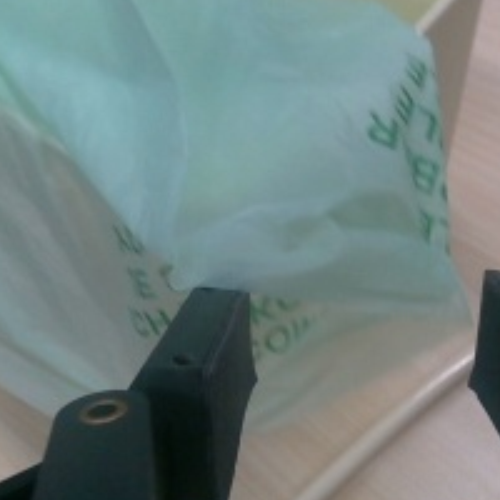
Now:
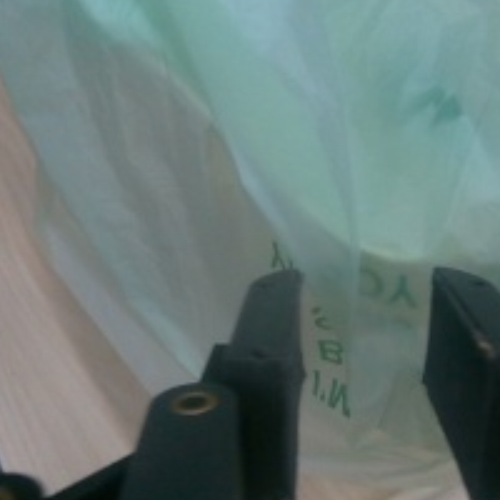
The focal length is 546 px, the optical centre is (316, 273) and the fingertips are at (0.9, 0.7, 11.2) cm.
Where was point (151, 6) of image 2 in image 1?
out of view
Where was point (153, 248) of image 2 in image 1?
[33, 280]
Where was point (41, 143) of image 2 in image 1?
out of view
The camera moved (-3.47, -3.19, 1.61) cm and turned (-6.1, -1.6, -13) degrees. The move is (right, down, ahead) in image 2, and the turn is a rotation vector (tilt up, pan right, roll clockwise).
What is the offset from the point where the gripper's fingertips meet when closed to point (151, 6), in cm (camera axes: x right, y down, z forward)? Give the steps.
Match in image 1: out of view, so can't triangulate
Estimated depth ≈ 12.0 cm
Right of the camera = (x − centre x) × depth ÷ focal length = (151 − 316) × 12.0 ÷ 546 = -3.6 cm
Down from the camera = (y − centre y) × depth ÷ focal length = (6 − 273) × 12.0 ÷ 546 = -5.9 cm
Offset = (right, down, depth) − fingertips = (-3.6, -5.9, 12.0) − (0.9, 0.7, 11.2) = (-4.5, -6.6, 0.8) cm
Between the fingers? no
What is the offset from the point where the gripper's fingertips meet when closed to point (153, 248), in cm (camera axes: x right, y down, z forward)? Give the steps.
Match in image 1: (33, 280)
Lens distortion: small
Corrected for the turn = (33, 280) rotated by (6.1, 1.6, 13) degrees = (61, 160)
Disparity in x = 61 − 153 = -92 px
Pixels from centre = 61 − 316 = -255 px
Depth = (focal length × move right − pixels from centre × move ahead) ÷ disparity = (546 × (-3.47) − (-255) × 1.61) ÷ (-92) = (-1894.62 − (-410.55)) ÷ (-92) = -1484.07 ÷ (-92) = 16.1 cm
Right of the camera = (x − centre x) × depth ÷ focal length = (153 − 316) × 16.1 ÷ 546 = -4.8 cm
Down from the camera = (y − centre y) × depth ÷ focal length = (248 − 273) × 16.1 ÷ 546 = -0.7 cm
Offset = (right, down, depth) − fingertips = (-4.8, -0.7, 16.1) − (0.9, 0.7, 11.2) = (-5.7, -1.4, 4.9) cm
Between the fingers? no
